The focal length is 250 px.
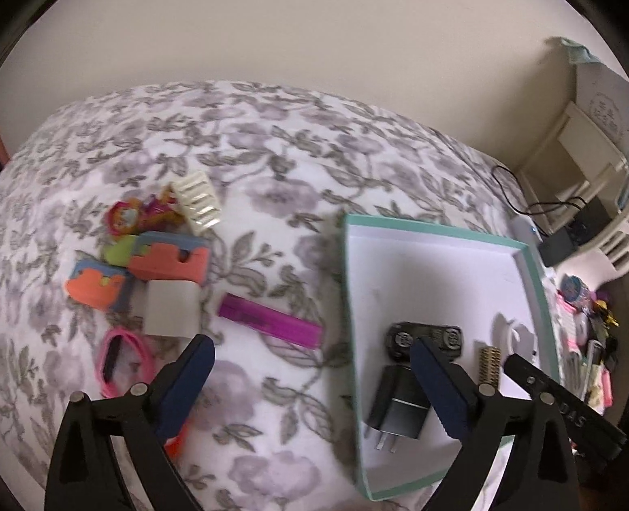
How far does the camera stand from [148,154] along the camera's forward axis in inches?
9.95

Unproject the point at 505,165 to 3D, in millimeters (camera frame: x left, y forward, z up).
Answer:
(-505, 483, 245)

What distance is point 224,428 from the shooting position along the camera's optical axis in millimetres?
139

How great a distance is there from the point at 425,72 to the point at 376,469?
597mm

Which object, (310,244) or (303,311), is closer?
(303,311)

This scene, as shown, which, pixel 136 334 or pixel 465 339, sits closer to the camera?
pixel 136 334

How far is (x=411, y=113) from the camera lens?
17.02 inches

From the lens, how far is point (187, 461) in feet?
0.384

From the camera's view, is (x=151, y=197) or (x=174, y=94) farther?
(x=174, y=94)

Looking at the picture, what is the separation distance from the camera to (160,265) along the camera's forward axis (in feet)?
0.553

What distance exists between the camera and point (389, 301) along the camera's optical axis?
0.212 metres

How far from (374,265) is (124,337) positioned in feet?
0.735

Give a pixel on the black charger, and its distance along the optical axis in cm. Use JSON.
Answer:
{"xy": [397, 407], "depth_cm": 14.2}

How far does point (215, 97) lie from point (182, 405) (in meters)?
0.445

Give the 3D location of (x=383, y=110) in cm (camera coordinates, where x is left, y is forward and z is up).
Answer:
(-13.2, 40.8, 28.1)

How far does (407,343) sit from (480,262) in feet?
0.561

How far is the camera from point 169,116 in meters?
0.304

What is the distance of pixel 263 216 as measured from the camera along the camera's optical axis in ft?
0.770
